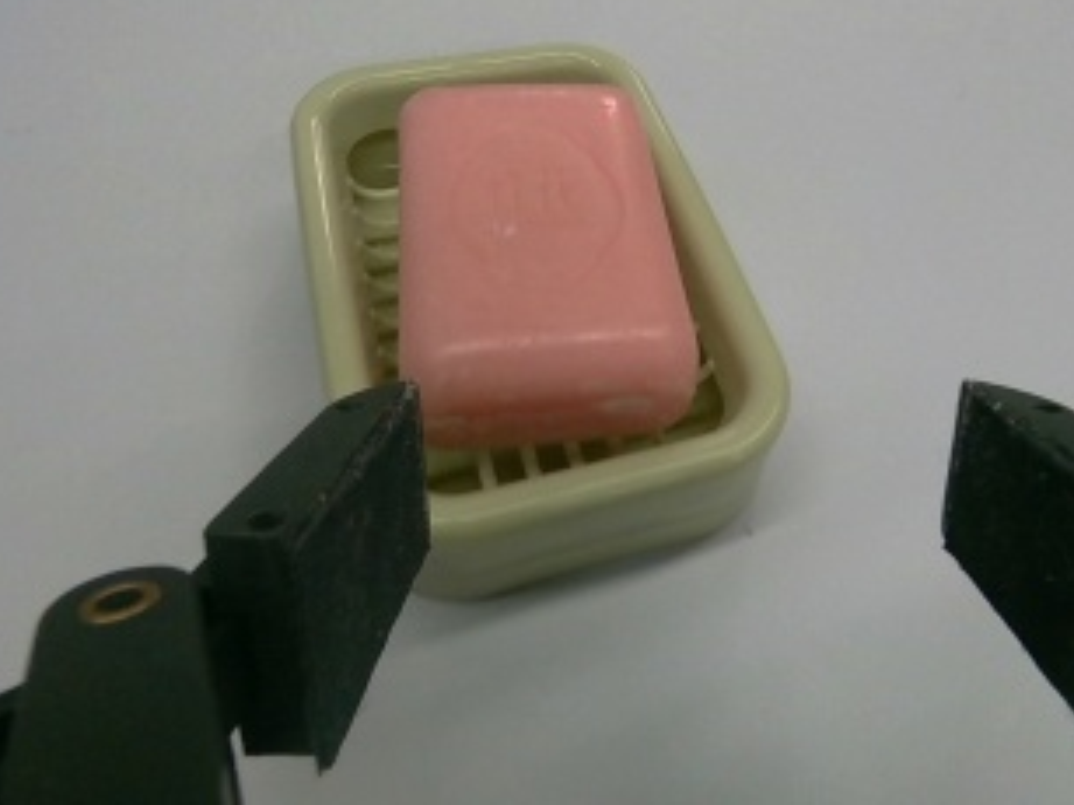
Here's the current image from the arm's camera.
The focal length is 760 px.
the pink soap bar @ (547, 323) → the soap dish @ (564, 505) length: 0.033m.
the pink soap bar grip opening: 0.053m.
